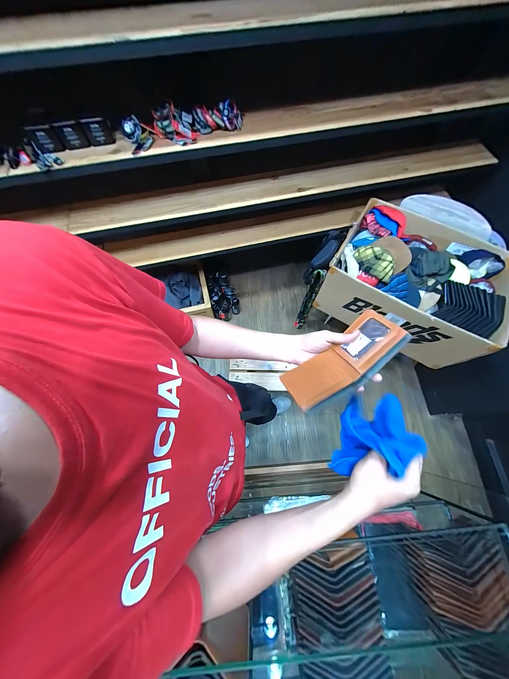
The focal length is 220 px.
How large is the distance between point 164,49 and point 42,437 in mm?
808

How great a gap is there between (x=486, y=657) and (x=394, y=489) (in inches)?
26.70

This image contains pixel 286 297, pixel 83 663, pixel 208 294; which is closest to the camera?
pixel 83 663

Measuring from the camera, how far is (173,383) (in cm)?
26.7

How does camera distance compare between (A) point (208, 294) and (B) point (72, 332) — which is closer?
(B) point (72, 332)

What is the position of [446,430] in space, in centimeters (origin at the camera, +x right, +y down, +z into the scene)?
(121.3, 57.7, 139.6)

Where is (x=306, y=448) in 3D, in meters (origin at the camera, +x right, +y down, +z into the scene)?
(0.322, 0.668, 1.356)

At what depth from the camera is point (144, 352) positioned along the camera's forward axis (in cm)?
24.2

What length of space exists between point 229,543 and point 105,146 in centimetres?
106.9

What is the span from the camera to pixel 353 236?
3.544ft

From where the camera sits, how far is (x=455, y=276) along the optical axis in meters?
0.912

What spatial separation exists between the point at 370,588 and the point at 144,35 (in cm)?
140.6

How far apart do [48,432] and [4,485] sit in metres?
0.031

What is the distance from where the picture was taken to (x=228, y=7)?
551mm

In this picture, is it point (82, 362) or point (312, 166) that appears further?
point (312, 166)

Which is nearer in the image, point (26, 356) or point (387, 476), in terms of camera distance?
point (26, 356)

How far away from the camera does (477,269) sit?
981mm

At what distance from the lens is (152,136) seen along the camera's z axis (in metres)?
0.705

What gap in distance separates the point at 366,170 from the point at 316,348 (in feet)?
3.467

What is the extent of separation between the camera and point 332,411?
136.8 centimetres

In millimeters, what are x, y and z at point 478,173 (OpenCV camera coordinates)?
(1094, -808, 1076)

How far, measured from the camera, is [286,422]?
143.3 centimetres

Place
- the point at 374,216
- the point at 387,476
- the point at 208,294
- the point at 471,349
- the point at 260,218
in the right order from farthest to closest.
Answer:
the point at 208,294 > the point at 260,218 > the point at 374,216 > the point at 471,349 > the point at 387,476
